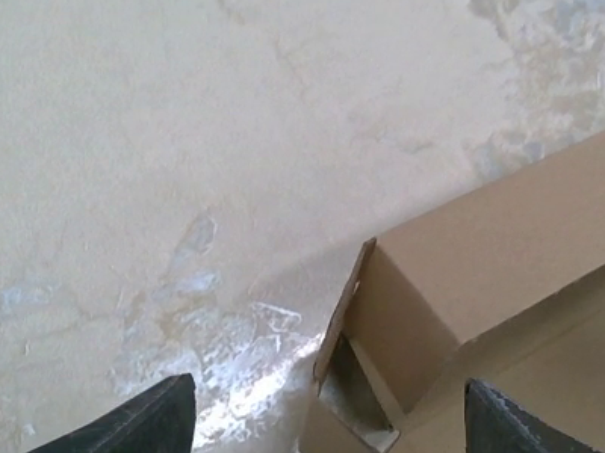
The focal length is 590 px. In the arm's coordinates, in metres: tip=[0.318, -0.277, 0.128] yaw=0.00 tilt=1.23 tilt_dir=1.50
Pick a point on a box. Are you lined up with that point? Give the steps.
Box: pixel (527, 286)
Going straight down, the gripper lands at: (285, 450)
Gap right in the picture: about 0.066 m
Gap up in the picture: about 0.040 m
Picture right, in the arm's axes = (cos(yaw), sin(yaw)) = (cos(0.00), sin(0.00)) = (1.000, 0.000)
Picture up, in the arm's axes = (-sin(yaw), cos(yaw)) = (0.000, 1.000)
Move = gap right * picture right + gap up * picture up = 0.066 * (1.000, 0.000) + 0.040 * (0.000, 1.000) = (0.066, 0.040) m
Goal = tip + move = (0.318, -0.277) + (0.066, 0.040) = (0.384, -0.237) m
Distance to move = sqrt(0.066^2 + 0.040^2) = 0.077 m
Lined up (within 0.02 m)? 0.077 >= 0.02, so no
